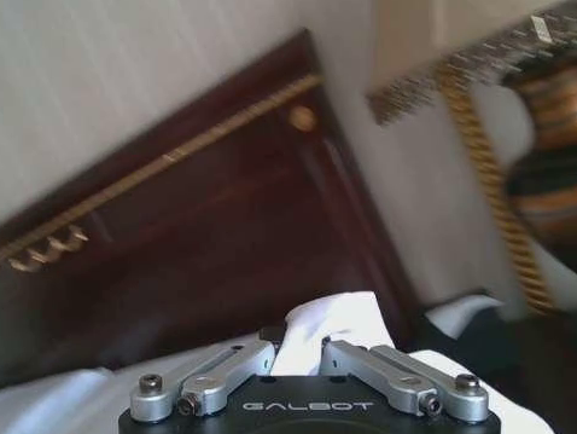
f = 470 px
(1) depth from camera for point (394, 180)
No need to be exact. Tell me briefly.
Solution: 105 centimeters or so.
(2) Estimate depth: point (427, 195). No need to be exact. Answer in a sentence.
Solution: It's about 103 centimeters away.
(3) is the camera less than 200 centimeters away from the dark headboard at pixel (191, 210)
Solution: Yes.
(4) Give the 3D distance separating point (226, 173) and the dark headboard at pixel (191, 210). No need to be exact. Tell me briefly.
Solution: About 14 centimeters.
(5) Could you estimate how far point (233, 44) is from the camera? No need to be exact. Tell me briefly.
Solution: About 108 centimeters.
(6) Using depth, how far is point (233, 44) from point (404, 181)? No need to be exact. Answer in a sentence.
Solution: That's roughly 49 centimeters.
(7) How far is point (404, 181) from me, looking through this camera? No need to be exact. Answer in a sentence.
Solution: I'd say 104 centimeters.
